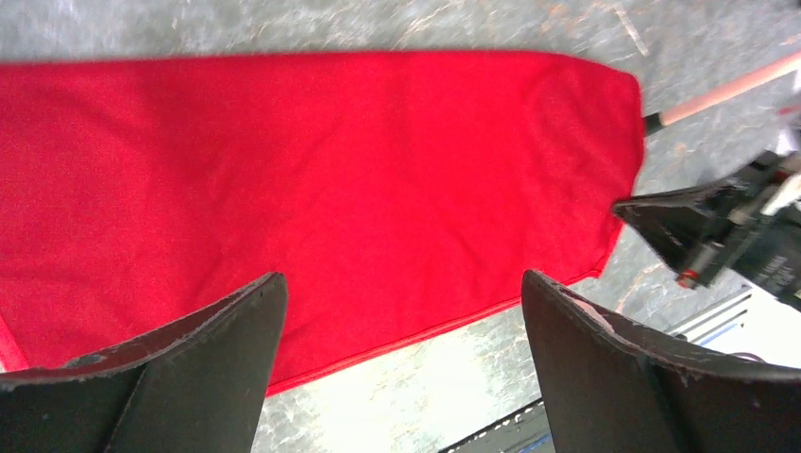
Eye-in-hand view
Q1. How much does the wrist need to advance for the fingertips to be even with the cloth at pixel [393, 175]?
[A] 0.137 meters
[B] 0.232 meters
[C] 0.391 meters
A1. [A]

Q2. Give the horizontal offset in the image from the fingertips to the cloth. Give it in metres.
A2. left: 0.007 meters

